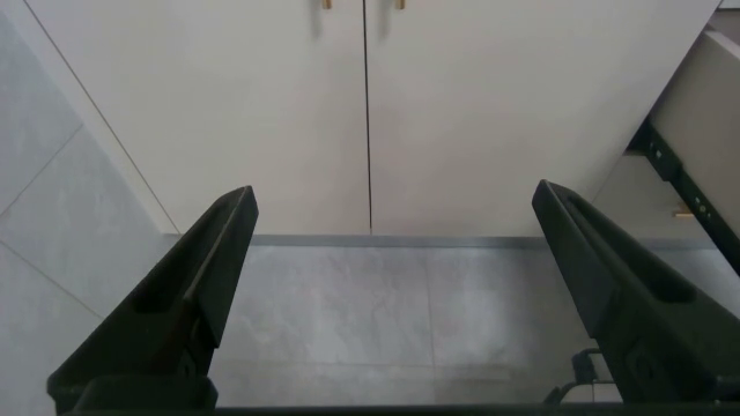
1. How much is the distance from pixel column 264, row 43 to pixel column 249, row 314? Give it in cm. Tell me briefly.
That's roughly 49.6cm.
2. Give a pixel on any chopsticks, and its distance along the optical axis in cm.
I can't see the chopsticks here.
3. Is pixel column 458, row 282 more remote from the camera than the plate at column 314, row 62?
This image doesn't seem to have a plate in it.
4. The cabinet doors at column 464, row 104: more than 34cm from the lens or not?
Yes
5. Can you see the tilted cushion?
No
